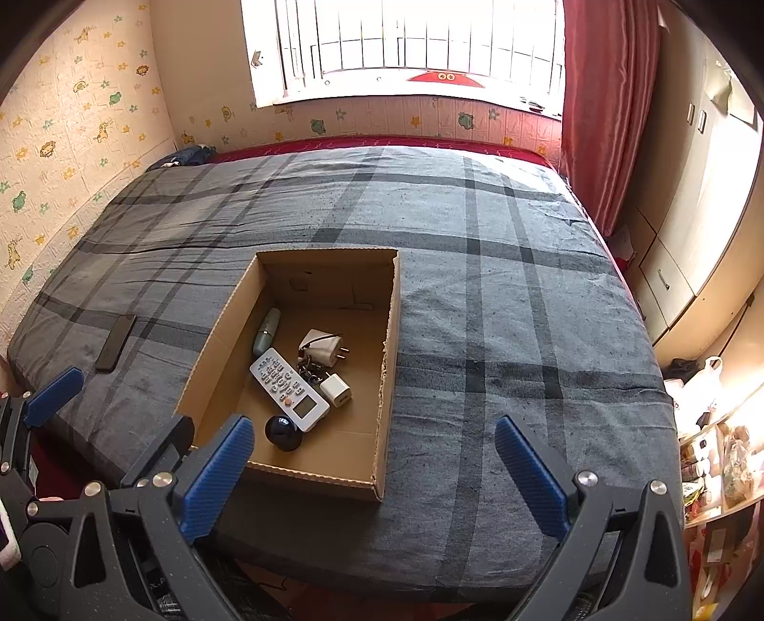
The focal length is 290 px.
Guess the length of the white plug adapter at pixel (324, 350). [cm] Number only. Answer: 6.3
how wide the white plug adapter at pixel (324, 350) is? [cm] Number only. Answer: 4.3
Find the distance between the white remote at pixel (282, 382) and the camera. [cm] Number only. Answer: 36.6
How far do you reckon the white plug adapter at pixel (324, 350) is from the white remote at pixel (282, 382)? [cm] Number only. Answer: 7.2
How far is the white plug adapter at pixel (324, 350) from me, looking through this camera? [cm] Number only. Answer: 38.9
